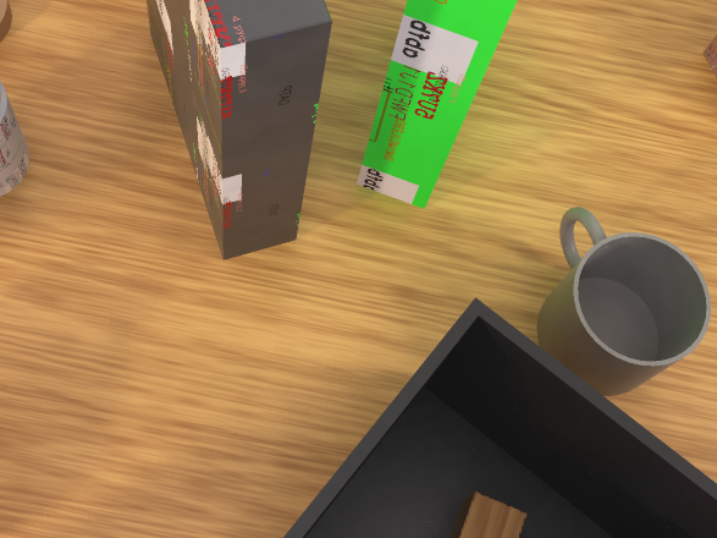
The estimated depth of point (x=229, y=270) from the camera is 74.2 cm.
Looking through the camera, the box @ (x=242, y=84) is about 51.9 cm away.
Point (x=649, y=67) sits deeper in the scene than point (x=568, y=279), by 14.6 cm.
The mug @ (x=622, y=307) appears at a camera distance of 76.4 cm.
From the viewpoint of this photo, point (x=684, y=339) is 70.5 cm away.
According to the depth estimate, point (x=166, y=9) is 64.7 cm from the camera.
